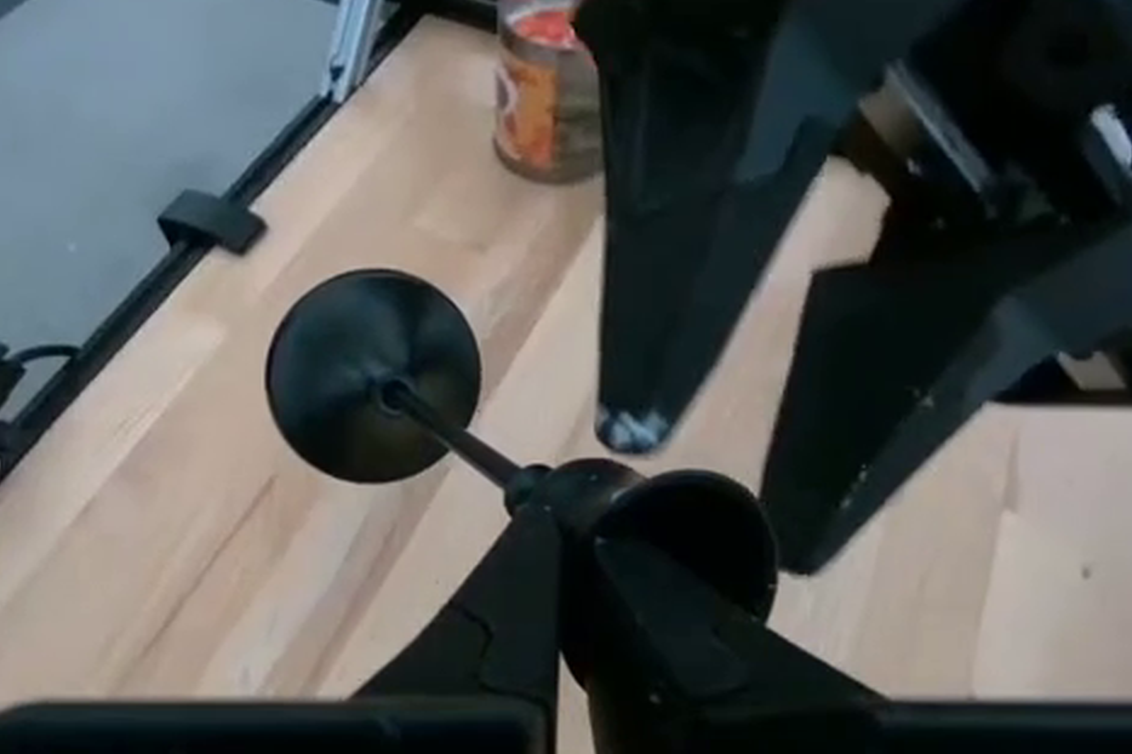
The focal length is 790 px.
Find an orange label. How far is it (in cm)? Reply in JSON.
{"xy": [529, 83], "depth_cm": 41.8}
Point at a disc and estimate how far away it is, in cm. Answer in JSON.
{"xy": [372, 330], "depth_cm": 17.4}
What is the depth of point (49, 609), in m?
0.334
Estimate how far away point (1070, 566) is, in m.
0.342
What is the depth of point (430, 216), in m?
0.455
